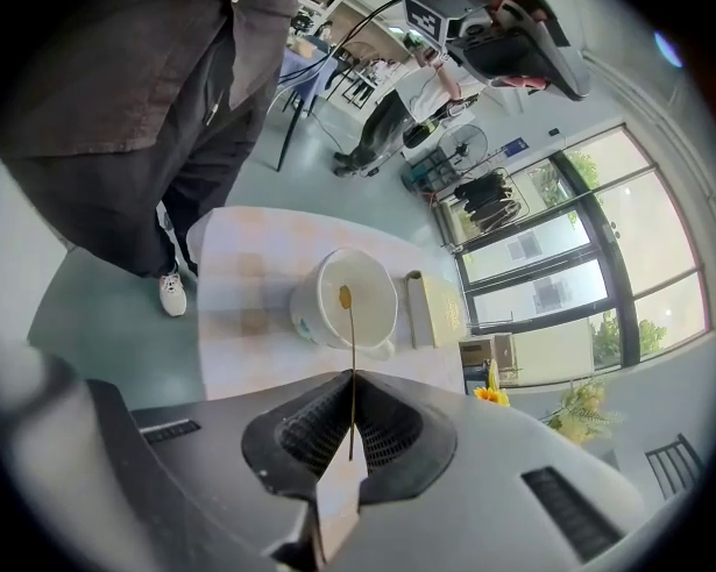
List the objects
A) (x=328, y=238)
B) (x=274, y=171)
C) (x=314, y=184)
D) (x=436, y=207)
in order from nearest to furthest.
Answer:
(x=328, y=238), (x=274, y=171), (x=314, y=184), (x=436, y=207)

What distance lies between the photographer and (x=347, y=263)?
7.15 inches

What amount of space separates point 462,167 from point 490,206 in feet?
3.061

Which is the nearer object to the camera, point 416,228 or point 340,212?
point 340,212

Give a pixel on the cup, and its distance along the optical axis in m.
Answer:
[374,293], 0.193 m

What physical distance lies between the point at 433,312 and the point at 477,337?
244.1cm

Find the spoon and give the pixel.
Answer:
(346, 298)

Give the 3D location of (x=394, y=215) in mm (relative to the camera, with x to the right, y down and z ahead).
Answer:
(414, -808, 1916)

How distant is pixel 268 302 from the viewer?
0.183m

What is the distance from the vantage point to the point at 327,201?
1.294 m

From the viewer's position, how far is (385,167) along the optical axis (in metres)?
2.177

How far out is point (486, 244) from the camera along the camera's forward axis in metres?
2.630

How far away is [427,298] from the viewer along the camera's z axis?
0.323 meters

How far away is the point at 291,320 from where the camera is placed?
195 millimetres

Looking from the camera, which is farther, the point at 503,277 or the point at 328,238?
the point at 503,277

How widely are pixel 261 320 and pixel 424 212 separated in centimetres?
295.3

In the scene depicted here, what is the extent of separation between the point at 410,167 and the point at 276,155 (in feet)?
8.841

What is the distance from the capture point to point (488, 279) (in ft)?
8.420

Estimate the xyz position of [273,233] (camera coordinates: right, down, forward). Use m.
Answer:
(-0.109, -0.068, 0.207)
